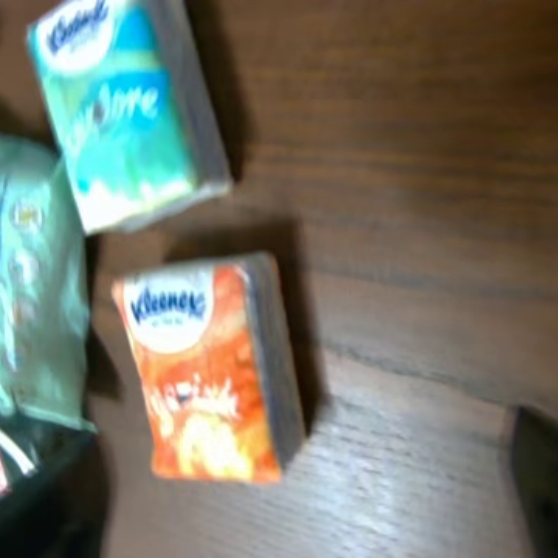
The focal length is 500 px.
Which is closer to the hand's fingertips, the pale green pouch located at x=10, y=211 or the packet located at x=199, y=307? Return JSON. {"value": "packet"}
